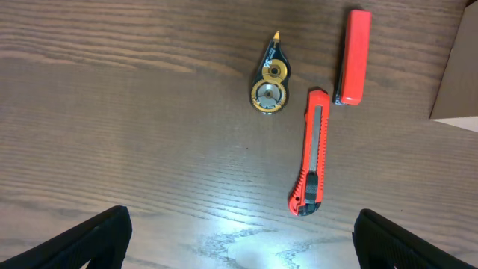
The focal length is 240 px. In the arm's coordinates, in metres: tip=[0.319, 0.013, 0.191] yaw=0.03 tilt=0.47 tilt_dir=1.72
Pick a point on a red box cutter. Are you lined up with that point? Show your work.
Red box cutter: at (306, 195)
Going straight down, the gripper lands at: (250, 164)
Error right in the picture ≈ 0.066 m
Error up in the picture ≈ -0.034 m
Picture right, in the arm's axes = (cos(yaw), sin(yaw)) = (cos(0.03), sin(0.03)) = (1.000, 0.030)
Picture up, in the arm's axes = (-sin(yaw), cos(yaw)) = (-0.030, 1.000)
Move = error right × picture right + error up × picture up = 0.066 × (1.000, 0.030) + (-0.034) × (-0.030, 1.000) = (0.067, -0.032) m
Target = tip + move = (0.319, 0.013) + (0.067, -0.032) = (0.386, -0.019) m
Length of the move = √(0.067² + (-0.032)²) = 0.074 m
Lined up (within 0.02 m)? 0.074 ≥ 0.02, so no
